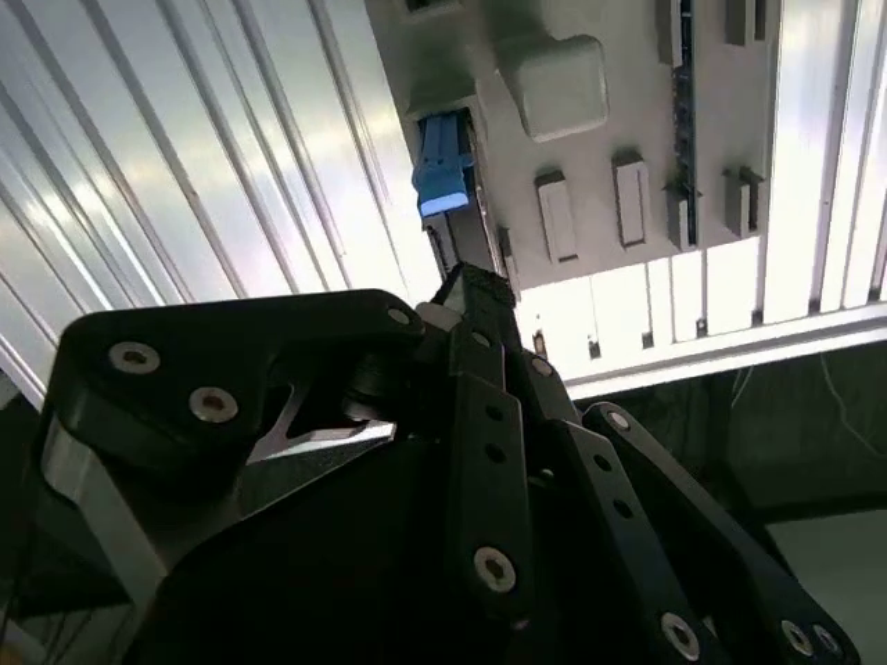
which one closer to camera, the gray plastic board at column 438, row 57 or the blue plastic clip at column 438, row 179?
The blue plastic clip, I think.
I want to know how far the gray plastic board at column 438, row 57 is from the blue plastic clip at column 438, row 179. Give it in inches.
I'd say 6.0 inches.
